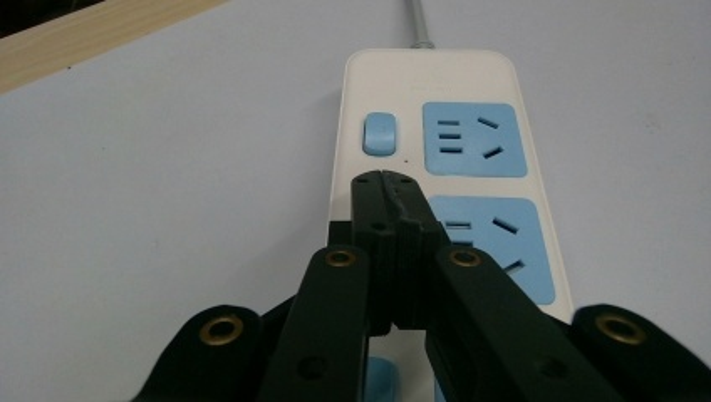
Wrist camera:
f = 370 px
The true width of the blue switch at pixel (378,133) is 0.011 metres.
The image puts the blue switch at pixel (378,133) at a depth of 0.130 metres.
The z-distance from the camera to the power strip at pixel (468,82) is 0.145 metres.
